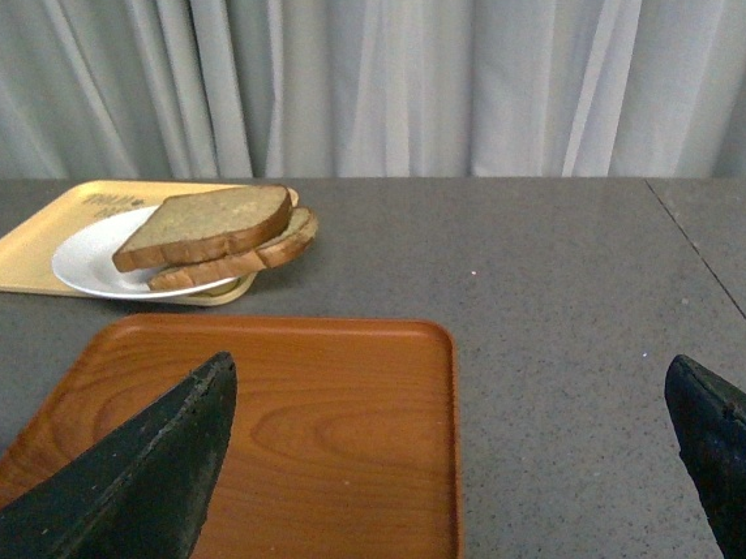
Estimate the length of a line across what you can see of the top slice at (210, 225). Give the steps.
Real size ≈ 14.7 cm
Opposite edges: (129, 237), (290, 214)
Size in pixels = √((290 − 129)² + (237 − 214)²) = 163 px
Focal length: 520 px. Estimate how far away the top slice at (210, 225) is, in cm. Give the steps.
Depth = focal length × real size ÷ size in pixels = 520 × 14.7 ÷ 163 = 46.9 cm
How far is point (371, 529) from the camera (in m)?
0.305
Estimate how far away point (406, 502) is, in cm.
32.0
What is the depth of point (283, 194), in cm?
50.6
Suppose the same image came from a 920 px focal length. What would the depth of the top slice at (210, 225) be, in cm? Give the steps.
Depth = focal length × real size ÷ size in pixels = 920 × 14.7 ÷ 163 = 83.0 cm
